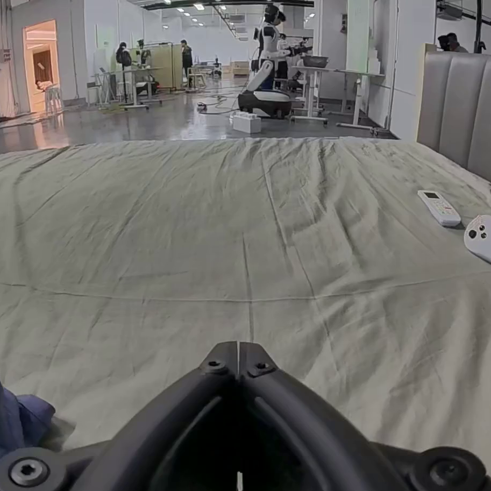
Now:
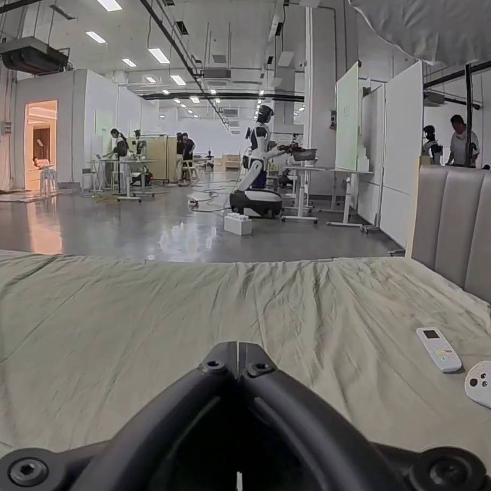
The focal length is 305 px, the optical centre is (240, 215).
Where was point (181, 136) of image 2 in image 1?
[185, 45]
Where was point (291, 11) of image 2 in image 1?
out of view
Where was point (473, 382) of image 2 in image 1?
[472, 233]
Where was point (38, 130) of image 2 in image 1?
[38, 54]
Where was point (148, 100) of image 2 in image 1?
[150, 10]
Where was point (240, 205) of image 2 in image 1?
[249, 105]
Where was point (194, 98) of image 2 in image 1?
[198, 5]
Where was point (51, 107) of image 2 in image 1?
[49, 28]
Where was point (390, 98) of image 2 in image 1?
[402, 3]
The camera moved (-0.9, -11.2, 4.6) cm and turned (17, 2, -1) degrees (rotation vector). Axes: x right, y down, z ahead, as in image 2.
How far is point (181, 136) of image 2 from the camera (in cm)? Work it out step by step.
Same point in image 1: (185, 45)
Lens distortion: too large to triangulate
Depth by eye ≈ 686.0 cm
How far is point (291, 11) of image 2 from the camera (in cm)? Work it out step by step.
Same point in image 1: out of view, so can't triangulate
Depth by eye ≈ 592.6 cm
